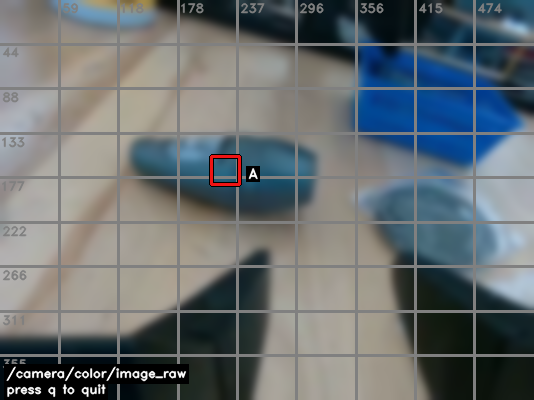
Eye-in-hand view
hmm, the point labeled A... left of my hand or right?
left
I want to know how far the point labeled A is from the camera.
20 cm
